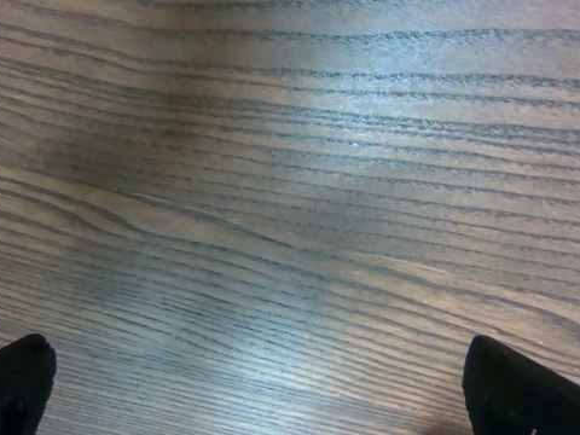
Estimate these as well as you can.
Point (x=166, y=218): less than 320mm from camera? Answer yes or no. Yes.
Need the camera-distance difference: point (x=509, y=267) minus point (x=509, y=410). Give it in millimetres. 90
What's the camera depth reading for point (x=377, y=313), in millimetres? 172
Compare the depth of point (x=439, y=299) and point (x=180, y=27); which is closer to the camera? point (x=180, y=27)
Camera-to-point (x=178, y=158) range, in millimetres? 146
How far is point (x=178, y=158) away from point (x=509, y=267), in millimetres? 140
